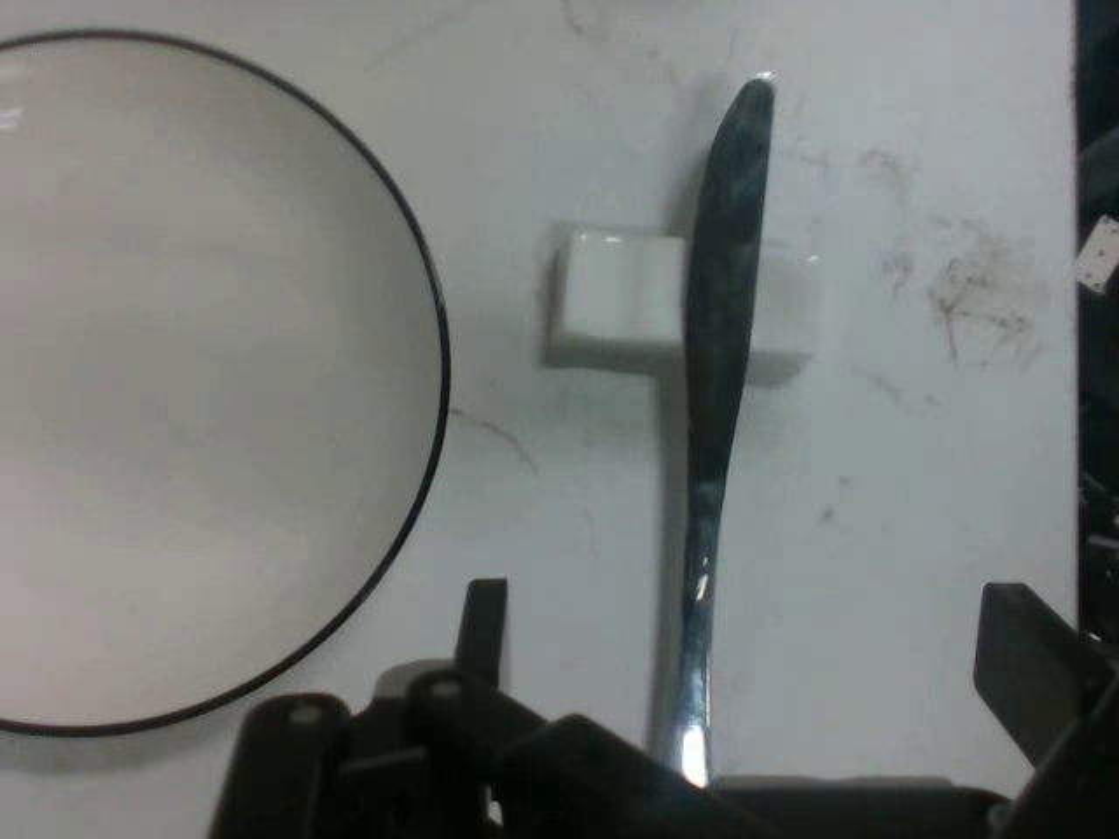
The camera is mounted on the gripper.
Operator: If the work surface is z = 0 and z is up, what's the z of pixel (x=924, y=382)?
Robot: 0 mm
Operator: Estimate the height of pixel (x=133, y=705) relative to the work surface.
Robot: 17 mm
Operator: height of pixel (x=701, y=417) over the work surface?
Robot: 16 mm
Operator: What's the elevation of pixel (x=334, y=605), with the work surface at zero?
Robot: 17 mm
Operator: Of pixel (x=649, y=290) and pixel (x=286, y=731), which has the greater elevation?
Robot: pixel (x=286, y=731)
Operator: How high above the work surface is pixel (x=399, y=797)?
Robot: 170 mm
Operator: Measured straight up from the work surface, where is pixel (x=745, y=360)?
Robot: 17 mm
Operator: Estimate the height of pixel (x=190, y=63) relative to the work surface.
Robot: 21 mm
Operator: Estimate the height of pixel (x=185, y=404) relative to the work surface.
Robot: 0 mm
